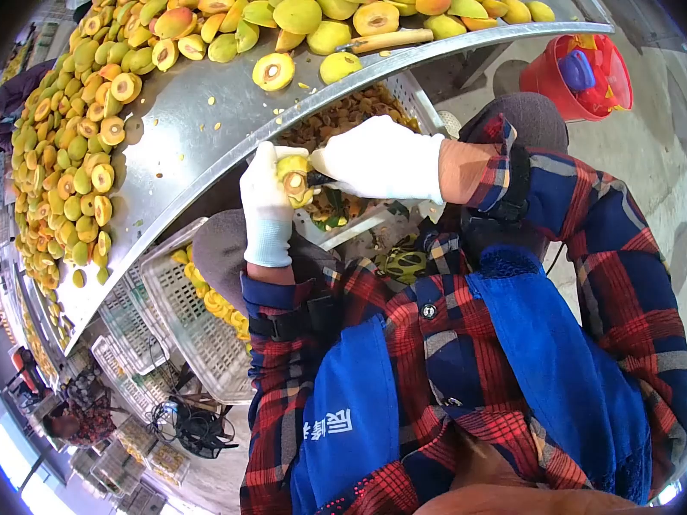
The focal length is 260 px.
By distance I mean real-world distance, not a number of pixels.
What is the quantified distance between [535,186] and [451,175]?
7.8cm

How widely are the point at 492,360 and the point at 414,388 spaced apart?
6.5cm

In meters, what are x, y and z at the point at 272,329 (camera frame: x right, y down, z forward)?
(-0.086, 0.086, 0.304)

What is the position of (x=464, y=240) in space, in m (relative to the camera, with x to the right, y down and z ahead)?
(0.164, -0.024, 0.332)

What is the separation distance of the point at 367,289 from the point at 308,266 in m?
0.117

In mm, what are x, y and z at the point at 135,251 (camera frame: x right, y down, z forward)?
(-410, -15, 399)

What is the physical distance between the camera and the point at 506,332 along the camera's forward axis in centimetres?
15.2

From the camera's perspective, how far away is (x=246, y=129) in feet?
1.144

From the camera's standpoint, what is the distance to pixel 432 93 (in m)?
0.619

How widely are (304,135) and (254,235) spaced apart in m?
0.445

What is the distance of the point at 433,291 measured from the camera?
9.46 inches

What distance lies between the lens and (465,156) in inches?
8.04

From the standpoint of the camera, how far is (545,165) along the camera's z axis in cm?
16.9

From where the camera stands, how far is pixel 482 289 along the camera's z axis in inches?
7.62

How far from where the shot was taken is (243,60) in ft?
1.031

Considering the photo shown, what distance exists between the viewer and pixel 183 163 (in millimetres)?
381
